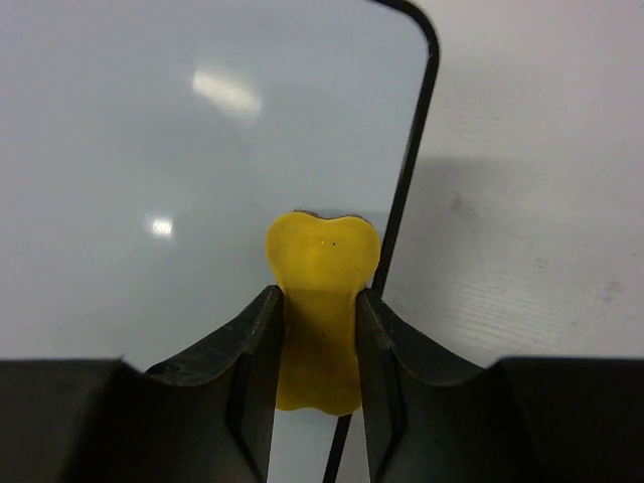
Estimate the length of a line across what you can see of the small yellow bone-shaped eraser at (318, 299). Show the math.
Actual size ~ 6.7 cm
Endpoints: (310, 407), (325, 219)
Size in pixels = sqrt((325 - 310)**2 + (407 - 219)**2) = 189 px
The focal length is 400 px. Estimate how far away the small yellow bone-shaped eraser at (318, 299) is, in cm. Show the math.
Depth = focal length * actual size / size in pixels = 400 * 6.7 / 189 = 14.2 cm
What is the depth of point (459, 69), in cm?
28.0
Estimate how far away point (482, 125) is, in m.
0.263
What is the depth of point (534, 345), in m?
0.219
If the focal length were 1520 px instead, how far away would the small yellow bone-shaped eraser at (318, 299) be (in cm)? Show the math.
Depth = focal length * actual size / size in pixels = 1520 * 6.7 / 189 = 53.9 cm
